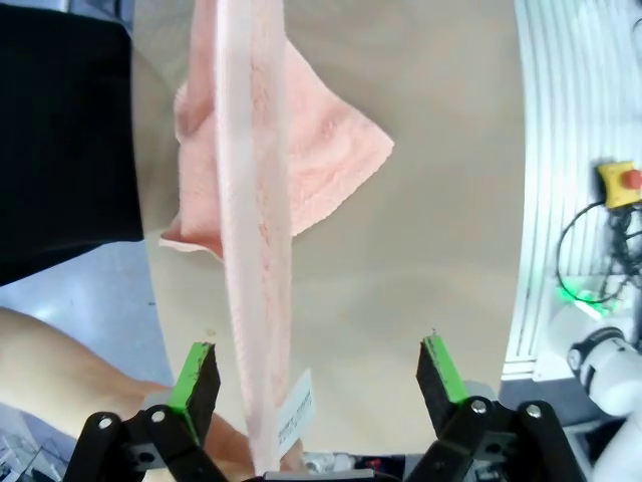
Along the camera's viewing axis, the surface at (x=316, y=61) is 46.0cm out.
Between the surface at (x=316, y=61) and the surface at (x=511, y=62), the distance is 27.6cm.
The estimated distance from the surface at (x=301, y=148) to the surface at (x=557, y=165) is 47.8cm.
The distance separating the surface at (x=110, y=85) and the surface at (x=320, y=376) is roughly 58.8cm.
From where the picture was taken, the surface at (x=110, y=85) is about 47.2cm away.
Between the surface at (x=320, y=376) and the surface at (x=511, y=62), the one that lies farther from the camera is the surface at (x=320, y=376).
Of the surface at (x=360, y=445) and the surface at (x=301, y=148), the camera is farther from the surface at (x=360, y=445).
From where the picture was taken, the surface at (x=557, y=165) is about 56.4cm away.
